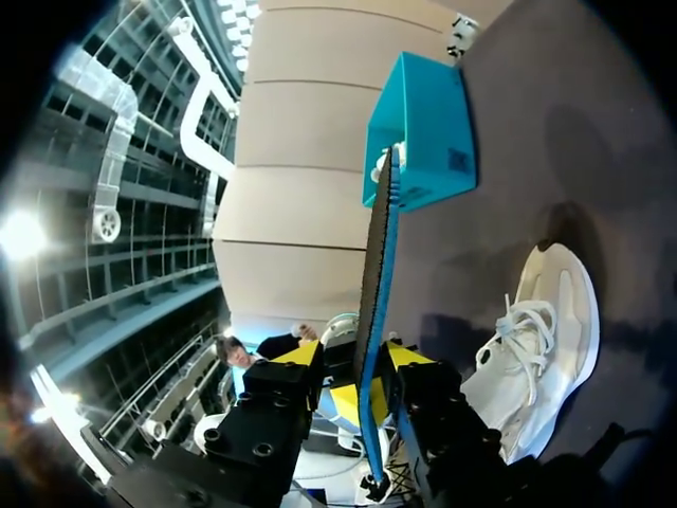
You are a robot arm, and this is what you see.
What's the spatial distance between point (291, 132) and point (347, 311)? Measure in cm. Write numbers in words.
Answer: One hundred sixty-four centimetres
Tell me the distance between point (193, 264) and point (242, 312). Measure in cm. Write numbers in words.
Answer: Five hundred fifty-one centimetres
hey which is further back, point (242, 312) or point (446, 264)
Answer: Point (242, 312)
